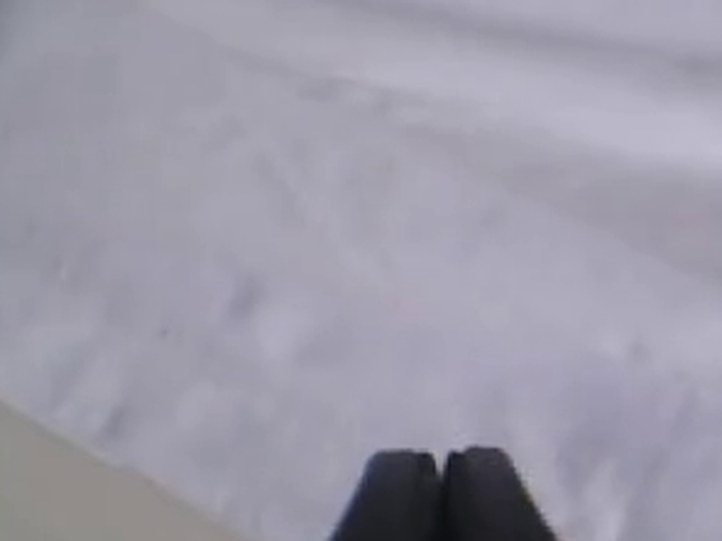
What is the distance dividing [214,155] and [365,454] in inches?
2.92

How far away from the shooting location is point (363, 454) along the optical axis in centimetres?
25.6

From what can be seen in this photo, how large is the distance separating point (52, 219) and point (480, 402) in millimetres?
103

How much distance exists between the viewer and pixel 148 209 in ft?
0.889

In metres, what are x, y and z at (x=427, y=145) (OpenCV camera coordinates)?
(0.015, -0.028, 0.265)

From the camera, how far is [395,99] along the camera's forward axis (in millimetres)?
267

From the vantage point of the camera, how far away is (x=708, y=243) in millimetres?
252

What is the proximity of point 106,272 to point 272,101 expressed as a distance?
5.3 centimetres

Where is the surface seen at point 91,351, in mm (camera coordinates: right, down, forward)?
(-58, 17, 267)

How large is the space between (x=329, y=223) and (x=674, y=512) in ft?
0.309

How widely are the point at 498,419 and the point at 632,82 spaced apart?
7.9 cm

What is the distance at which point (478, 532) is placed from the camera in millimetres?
98

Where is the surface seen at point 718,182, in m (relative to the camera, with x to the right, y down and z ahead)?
(0.077, -0.019, 0.254)

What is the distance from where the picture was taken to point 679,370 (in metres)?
0.249

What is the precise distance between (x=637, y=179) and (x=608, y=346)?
3.7 cm

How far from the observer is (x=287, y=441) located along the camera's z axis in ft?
0.847

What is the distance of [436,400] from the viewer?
25.5 cm

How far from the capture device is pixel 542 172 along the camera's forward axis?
260 mm
